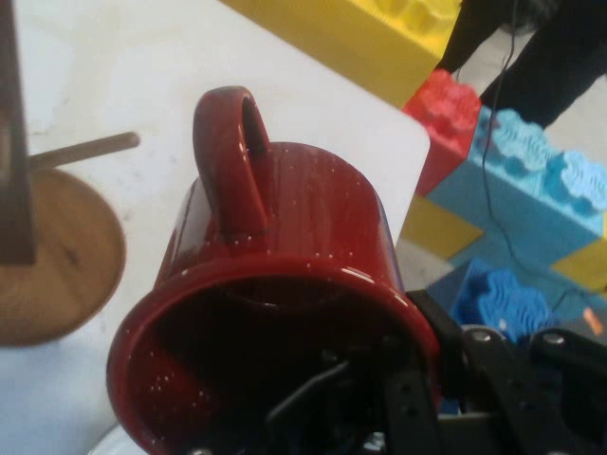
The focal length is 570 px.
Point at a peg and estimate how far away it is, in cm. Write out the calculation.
Location: (85, 149)
Edges: (30, 164), (139, 137)
Apparent span = sqrt((139 - 30)^2 + (164 - 137)^2) = 112 px
Physical span: about 6.2 cm
Distance = focal length * physical span / apparent span = 570 * 6.2 / 112 = 31.6 cm
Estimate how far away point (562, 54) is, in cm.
100.4
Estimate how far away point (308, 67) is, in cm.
64.6
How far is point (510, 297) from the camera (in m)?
0.901
